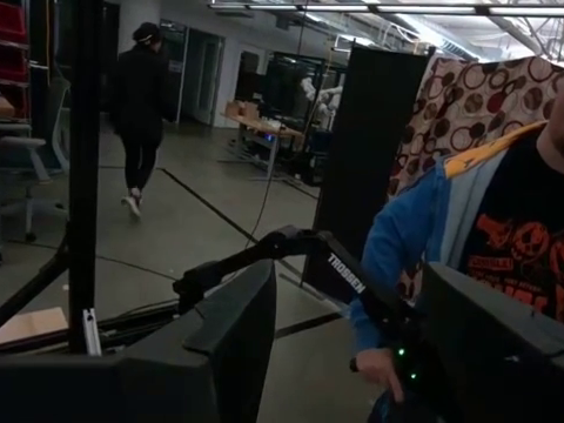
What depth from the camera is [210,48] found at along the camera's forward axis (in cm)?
662.9

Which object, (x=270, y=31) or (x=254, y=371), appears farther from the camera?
(x=270, y=31)

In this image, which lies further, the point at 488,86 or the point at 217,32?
the point at 217,32

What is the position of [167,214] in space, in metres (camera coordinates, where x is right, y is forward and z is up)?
(-1.128, 3.913, -0.030)

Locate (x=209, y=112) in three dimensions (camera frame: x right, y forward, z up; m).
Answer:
(-1.248, 6.845, 1.747)

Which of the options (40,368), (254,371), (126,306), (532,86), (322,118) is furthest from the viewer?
(322,118)

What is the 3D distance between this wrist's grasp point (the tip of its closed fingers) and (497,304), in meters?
0.04

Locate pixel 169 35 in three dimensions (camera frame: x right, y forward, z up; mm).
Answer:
(-1893, 6685, 2999)

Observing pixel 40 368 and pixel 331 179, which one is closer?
pixel 40 368

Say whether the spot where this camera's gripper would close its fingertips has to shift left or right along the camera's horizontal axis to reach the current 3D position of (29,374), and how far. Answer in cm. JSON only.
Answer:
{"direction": "left", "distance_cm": 4.4}

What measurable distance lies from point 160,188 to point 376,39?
373.4 cm

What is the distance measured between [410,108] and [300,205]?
9.697ft

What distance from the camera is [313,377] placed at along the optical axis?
83.27 inches

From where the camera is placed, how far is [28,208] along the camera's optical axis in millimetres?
3091

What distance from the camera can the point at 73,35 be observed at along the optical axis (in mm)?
606

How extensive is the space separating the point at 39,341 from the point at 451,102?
6.611 ft

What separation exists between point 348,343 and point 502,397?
2572mm

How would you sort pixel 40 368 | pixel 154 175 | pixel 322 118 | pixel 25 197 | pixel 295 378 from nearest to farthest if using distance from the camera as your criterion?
pixel 40 368 < pixel 295 378 < pixel 25 197 < pixel 154 175 < pixel 322 118

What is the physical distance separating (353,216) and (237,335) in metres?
2.42

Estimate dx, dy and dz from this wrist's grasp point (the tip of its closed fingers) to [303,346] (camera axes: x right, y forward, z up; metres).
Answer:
(0.120, 2.253, -0.820)

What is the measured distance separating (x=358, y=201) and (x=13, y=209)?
2587mm

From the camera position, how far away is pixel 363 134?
2365 mm

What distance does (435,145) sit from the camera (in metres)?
2.03

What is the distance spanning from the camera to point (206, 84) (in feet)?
22.16

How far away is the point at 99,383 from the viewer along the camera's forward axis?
0.121 feet

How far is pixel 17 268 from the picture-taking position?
2.59 metres

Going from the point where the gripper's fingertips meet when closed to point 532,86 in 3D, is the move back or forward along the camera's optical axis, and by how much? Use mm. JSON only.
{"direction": "forward", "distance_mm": 1545}
